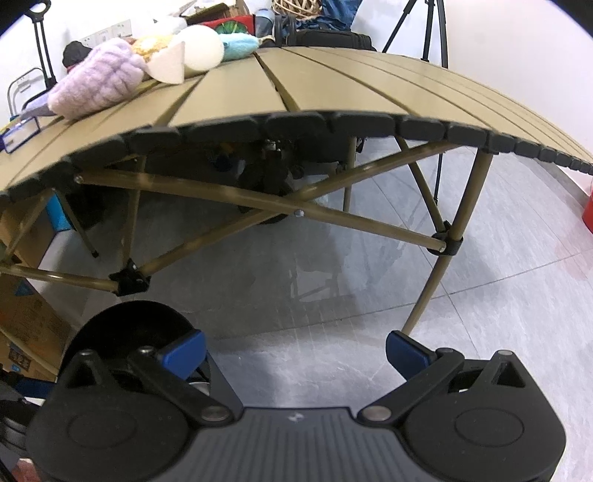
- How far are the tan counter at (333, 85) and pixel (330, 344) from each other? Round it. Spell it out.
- twenty inches
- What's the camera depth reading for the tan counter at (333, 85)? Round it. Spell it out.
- five inches
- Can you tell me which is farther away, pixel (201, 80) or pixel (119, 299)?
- pixel (119, 299)
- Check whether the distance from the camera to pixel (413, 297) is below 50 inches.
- yep
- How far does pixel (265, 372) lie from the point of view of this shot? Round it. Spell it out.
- twenty inches
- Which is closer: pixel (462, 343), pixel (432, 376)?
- pixel (432, 376)
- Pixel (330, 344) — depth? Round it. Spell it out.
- twenty-two inches
